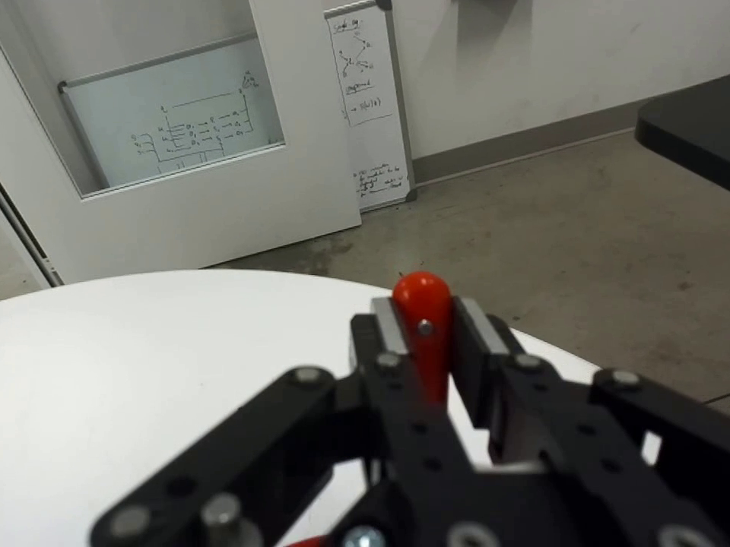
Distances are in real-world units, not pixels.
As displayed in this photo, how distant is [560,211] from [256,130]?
3.027 ft

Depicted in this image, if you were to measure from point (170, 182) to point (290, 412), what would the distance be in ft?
5.09

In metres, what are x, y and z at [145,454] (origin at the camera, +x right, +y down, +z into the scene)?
(-0.127, 0.105, 0.313)

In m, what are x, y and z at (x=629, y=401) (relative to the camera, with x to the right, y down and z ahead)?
(0.053, 0.026, 0.118)

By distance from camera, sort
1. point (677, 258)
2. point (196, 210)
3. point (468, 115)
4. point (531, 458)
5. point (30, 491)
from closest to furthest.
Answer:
point (531, 458), point (30, 491), point (677, 258), point (196, 210), point (468, 115)

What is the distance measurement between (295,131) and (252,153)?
13.6 cm

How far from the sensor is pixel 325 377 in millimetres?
119

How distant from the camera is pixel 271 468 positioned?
0.10m

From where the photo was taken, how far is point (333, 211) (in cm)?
172.4

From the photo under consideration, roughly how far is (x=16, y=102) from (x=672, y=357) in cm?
162.0

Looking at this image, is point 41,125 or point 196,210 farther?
point 196,210

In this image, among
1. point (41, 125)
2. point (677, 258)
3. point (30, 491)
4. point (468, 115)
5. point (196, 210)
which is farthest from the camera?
point (468, 115)

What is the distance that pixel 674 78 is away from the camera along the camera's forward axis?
1.90 m

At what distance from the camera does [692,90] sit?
0.35m

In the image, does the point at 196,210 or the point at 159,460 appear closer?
the point at 159,460

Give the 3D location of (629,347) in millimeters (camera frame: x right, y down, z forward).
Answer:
(575, 163, 1277)

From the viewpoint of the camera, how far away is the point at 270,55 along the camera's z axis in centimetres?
139.5

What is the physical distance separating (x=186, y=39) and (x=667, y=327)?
4.495ft

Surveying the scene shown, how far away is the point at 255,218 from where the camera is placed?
1672mm

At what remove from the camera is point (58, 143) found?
4.683ft

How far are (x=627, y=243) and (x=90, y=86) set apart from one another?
58.99 inches

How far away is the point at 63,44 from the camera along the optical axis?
4.553ft
